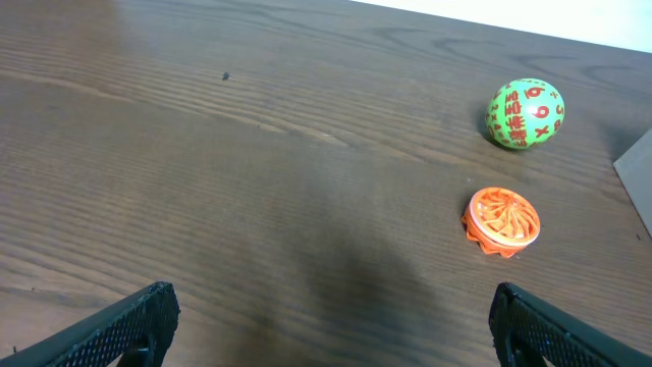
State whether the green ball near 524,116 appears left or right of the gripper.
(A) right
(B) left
A
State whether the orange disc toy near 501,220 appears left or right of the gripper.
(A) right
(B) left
A
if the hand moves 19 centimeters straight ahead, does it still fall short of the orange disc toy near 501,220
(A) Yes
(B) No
B
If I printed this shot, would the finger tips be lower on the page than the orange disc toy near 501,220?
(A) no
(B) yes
B
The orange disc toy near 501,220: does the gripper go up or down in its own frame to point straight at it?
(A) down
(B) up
A
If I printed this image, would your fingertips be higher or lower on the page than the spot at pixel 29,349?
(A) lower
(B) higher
B
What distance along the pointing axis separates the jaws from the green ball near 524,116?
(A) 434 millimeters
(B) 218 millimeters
B
